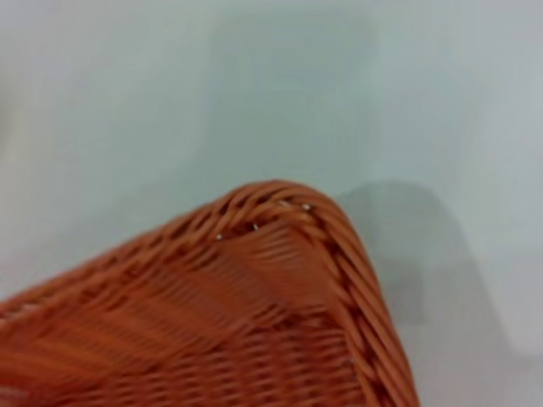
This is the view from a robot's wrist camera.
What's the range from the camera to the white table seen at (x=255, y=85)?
The distance between the lens and the white table seen at (x=255, y=85) is 329 mm.
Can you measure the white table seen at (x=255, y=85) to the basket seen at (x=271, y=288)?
The Euclidean distance from the white table seen at (x=255, y=85) to the basket seen at (x=271, y=288) measures 134 mm.
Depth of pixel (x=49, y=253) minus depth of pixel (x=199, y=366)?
The additional distance from the camera to pixel (x=49, y=253), beyond pixel (x=199, y=366), is 49 mm.
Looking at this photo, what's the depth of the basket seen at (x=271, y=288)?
The estimated depth of the basket seen at (x=271, y=288) from the camera is 274 mm.
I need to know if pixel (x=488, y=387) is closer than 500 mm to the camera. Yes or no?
yes
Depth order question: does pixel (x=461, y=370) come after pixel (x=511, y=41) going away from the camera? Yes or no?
no
